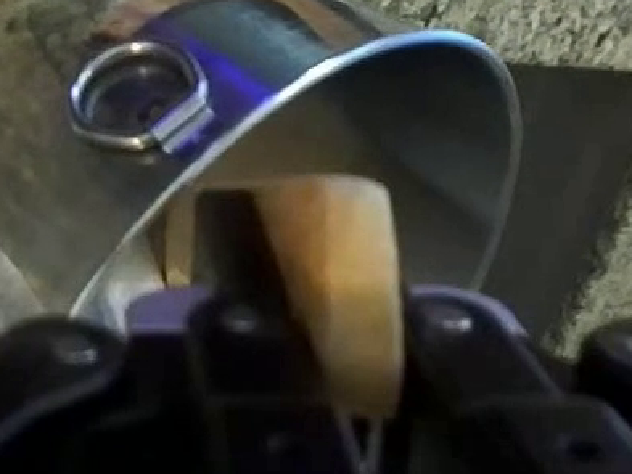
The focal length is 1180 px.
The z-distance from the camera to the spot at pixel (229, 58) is twenty-eight centimetres.
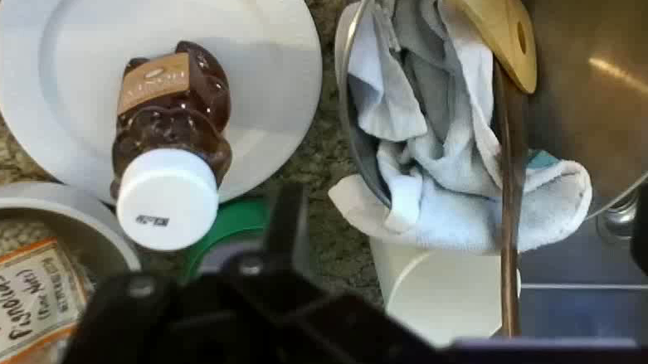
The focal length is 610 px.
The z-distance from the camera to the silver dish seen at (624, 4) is thirty-four centimetres.
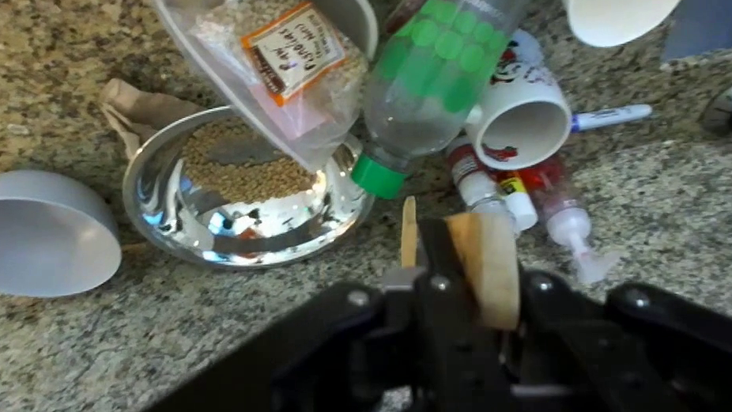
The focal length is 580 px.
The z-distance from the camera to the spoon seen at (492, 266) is thirteen centimetres.
